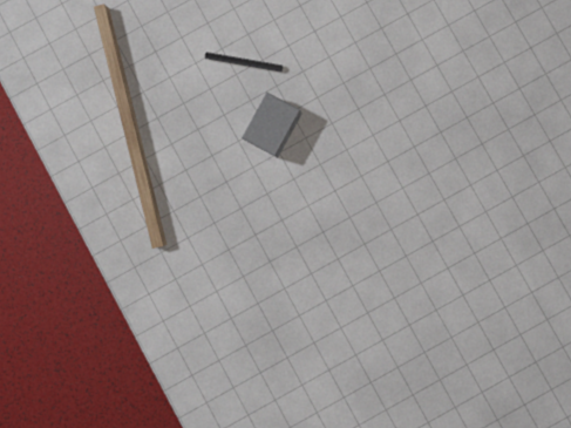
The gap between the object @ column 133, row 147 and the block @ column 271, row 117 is 9.6 centimetres.
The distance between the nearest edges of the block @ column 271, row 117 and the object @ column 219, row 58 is 2.4 centimetres.
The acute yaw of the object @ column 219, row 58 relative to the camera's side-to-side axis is 10 deg.
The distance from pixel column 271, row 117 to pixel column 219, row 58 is 8.1 centimetres.
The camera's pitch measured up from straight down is 5 deg.
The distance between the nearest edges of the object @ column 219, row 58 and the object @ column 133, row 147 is 7.8 centimetres.
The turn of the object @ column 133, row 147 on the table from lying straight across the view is 75 deg.
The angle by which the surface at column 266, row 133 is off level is 0 deg.
